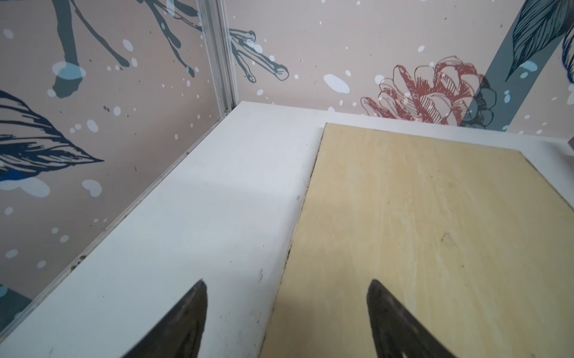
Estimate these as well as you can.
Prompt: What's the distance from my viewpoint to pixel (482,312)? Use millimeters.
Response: Pixel (482,312) sits about 157 mm away.

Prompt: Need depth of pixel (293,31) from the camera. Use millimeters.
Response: Its depth is about 423 mm.

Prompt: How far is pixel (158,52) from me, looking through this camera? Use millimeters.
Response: I'd say 336 mm.

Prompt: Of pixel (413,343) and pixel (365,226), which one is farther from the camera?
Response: Pixel (365,226) is further away.

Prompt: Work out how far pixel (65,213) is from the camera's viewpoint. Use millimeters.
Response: Its depth is about 244 mm.

